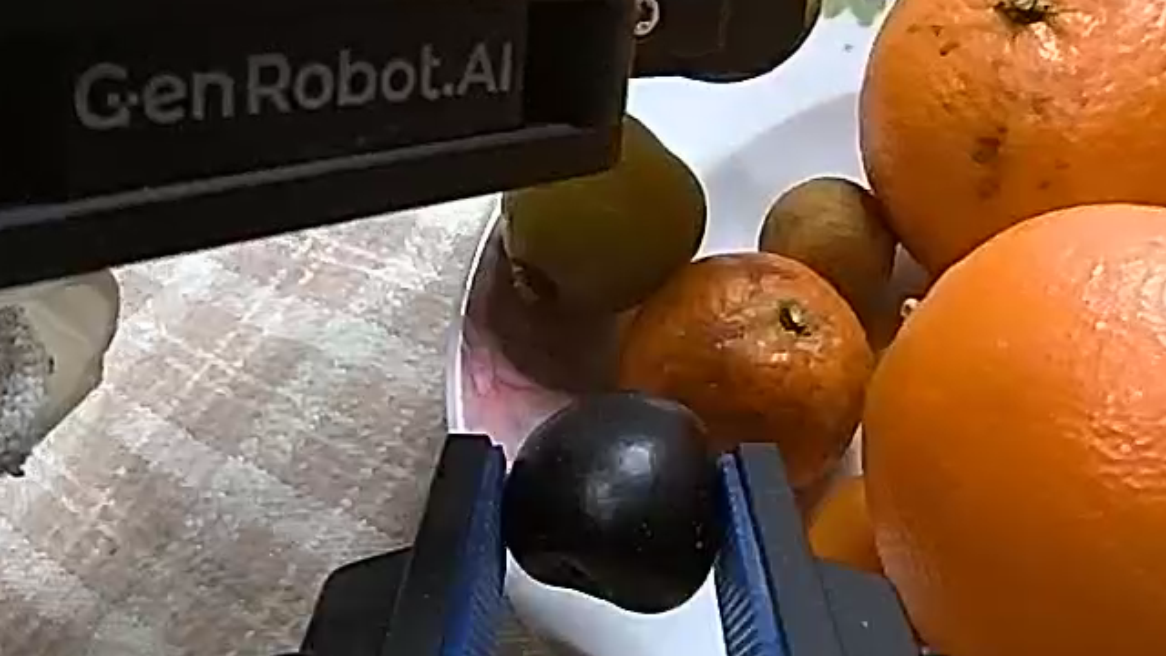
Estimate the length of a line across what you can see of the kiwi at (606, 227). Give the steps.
Real size ≈ 3.0 cm
Endpoints: (525, 280), (691, 173)
Size in the image = √((691 - 525)² + (280 - 173)²) = 197 px
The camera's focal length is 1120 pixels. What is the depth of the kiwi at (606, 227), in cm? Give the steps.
Distance from the camera = focal length × real size / size in the image = 1120 × 3.0 / 197 = 17.1 cm
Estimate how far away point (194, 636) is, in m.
0.180
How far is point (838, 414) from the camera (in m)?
0.159
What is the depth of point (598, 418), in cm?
12.0
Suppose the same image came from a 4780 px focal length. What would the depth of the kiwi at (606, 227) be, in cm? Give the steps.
Distance from the camera = focal length × real size / size in the image = 4780 × 3.0 / 197 = 72.8 cm
